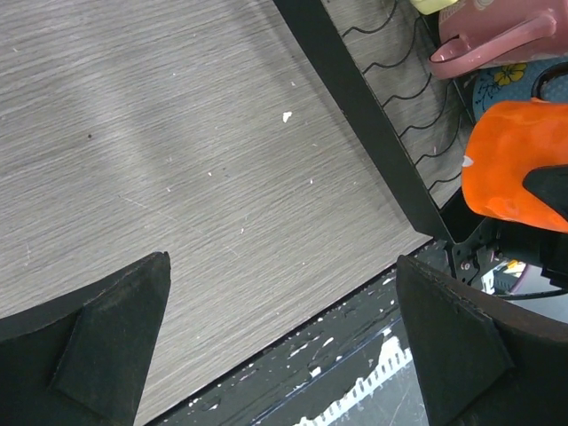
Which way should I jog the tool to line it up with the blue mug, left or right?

right

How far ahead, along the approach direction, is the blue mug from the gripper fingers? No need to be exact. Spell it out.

ten inches

